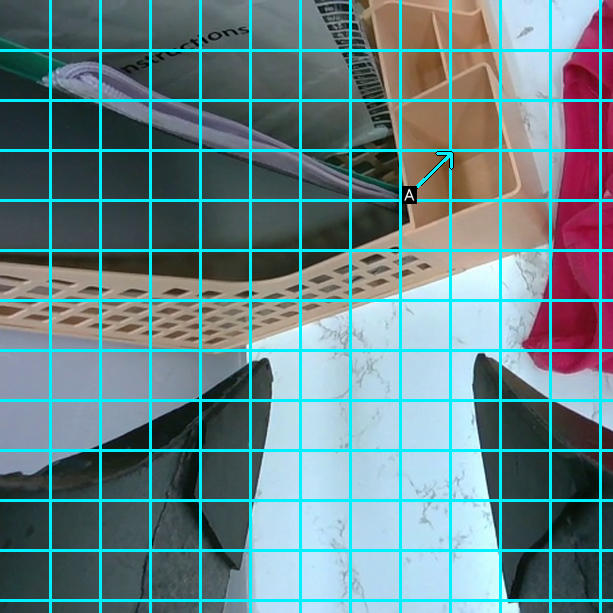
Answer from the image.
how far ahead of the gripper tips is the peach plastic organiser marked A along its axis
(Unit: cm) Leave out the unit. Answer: 23.5
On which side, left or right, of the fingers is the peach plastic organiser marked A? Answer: right
